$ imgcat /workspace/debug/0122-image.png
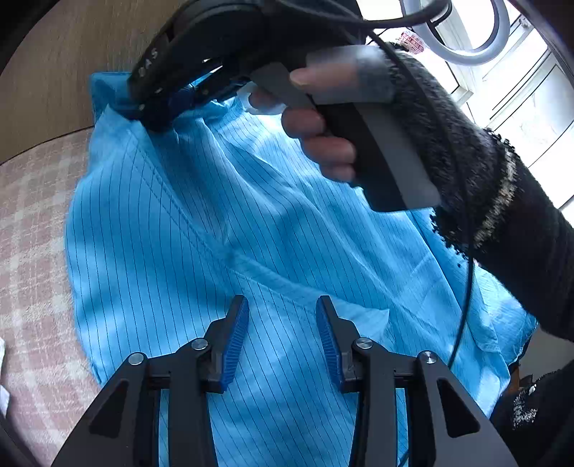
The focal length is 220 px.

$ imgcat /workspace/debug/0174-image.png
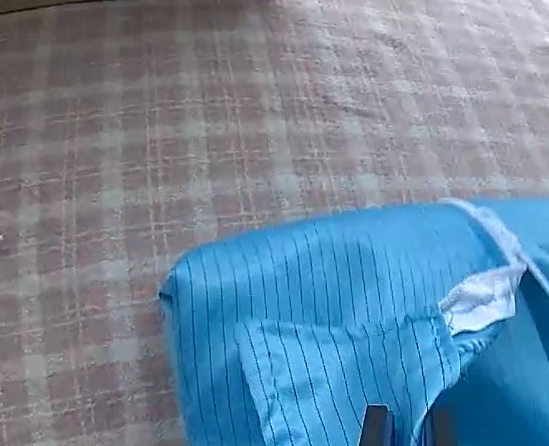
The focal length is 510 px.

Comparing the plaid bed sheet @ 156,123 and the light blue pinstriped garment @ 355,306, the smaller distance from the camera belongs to the light blue pinstriped garment.
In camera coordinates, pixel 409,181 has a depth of three hundred one millimetres.
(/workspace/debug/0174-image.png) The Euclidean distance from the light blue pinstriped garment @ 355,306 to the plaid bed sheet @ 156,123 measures one hundred sixty-six millimetres.
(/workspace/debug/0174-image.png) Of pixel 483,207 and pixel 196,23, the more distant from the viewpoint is pixel 196,23.
